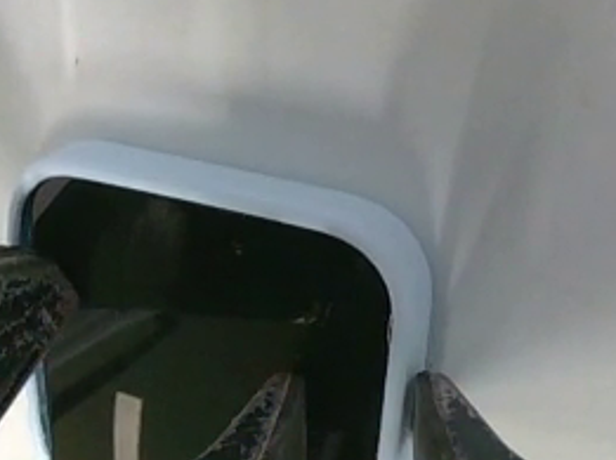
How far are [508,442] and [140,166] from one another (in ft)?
0.25

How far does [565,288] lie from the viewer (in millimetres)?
137

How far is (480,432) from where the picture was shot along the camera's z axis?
111mm

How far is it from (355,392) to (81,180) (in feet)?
0.19

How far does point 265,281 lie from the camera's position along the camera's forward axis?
5.84 inches

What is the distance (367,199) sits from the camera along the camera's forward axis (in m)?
0.15

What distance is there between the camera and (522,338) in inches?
5.65

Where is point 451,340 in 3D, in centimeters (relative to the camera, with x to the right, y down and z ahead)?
(2.3, 1.8, 14.9)

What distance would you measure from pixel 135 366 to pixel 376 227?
0.06 metres

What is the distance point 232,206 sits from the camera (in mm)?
147

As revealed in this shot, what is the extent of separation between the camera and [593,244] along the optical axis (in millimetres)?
133

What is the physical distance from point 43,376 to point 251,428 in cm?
7.8

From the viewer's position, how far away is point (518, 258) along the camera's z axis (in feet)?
0.46

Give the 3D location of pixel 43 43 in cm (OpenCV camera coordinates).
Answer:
(-4.5, -3.2, 16.4)

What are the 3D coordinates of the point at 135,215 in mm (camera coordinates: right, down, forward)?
(-28, -2, 155)

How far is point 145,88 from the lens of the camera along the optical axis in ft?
0.52

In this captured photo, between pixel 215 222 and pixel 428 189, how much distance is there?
0.03 m
